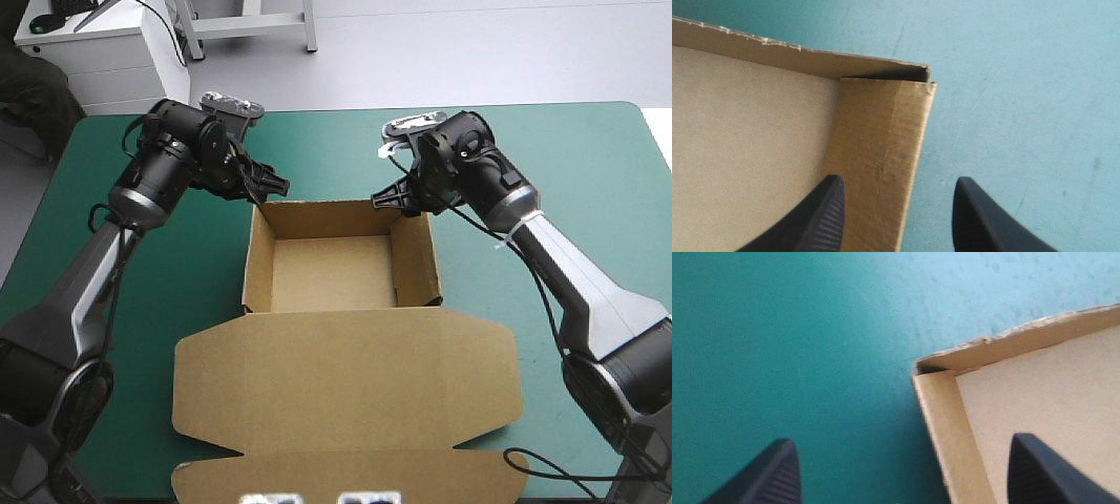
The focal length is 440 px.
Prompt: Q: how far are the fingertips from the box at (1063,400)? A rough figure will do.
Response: 19 centimeters

